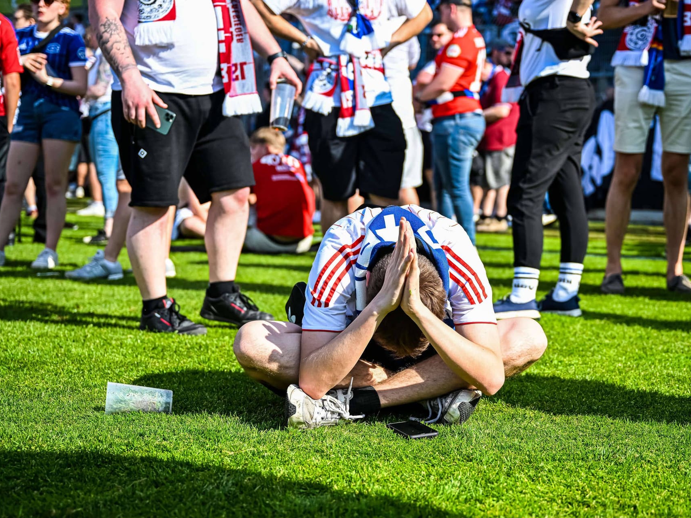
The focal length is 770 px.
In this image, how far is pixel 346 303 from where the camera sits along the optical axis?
236cm

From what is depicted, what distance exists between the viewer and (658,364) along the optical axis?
333cm

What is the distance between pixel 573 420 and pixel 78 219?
30.9 ft

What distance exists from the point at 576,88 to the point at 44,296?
333 cm

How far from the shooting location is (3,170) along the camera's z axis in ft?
17.0

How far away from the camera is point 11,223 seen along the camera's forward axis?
6004 millimetres

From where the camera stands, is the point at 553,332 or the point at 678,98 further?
the point at 678,98

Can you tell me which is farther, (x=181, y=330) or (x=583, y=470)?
(x=181, y=330)

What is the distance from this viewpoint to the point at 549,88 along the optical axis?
4273mm

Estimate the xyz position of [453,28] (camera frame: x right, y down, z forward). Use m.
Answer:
(0.96, -2.05, 6.86)

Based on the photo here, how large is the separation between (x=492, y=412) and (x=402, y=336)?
50 centimetres

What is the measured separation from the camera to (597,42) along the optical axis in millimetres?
4191

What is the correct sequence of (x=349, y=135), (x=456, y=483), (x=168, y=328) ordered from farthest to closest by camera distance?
1. (x=349, y=135)
2. (x=168, y=328)
3. (x=456, y=483)

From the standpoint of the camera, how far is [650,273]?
21.1ft

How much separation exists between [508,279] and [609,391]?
297 centimetres

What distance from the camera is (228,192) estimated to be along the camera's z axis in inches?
151

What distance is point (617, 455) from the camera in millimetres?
2132

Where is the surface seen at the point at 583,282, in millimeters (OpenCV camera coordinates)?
(1798, 179, 5859)

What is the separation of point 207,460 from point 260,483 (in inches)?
8.2

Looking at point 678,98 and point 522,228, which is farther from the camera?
point 678,98

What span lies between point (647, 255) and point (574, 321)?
395 centimetres

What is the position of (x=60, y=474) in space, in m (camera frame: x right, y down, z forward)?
(-0.70, 0.53, 1.87)

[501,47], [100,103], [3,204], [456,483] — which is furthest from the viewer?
[501,47]
